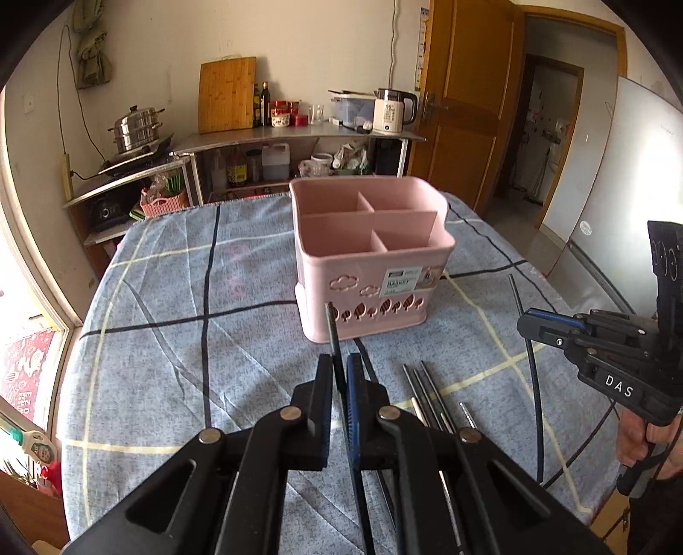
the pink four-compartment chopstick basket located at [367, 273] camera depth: 9 in
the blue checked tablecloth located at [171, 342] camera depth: 10 in
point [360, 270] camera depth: 9 in
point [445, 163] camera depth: 53 in
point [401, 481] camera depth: 2 in
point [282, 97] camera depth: 45 in
